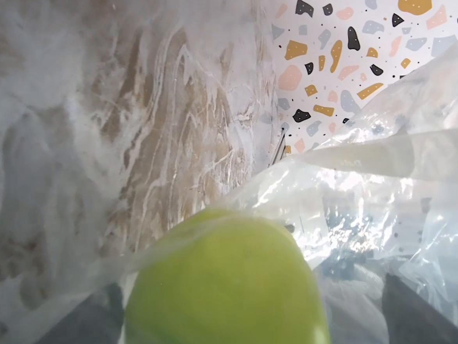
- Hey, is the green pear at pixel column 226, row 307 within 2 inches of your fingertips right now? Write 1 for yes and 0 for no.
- 1
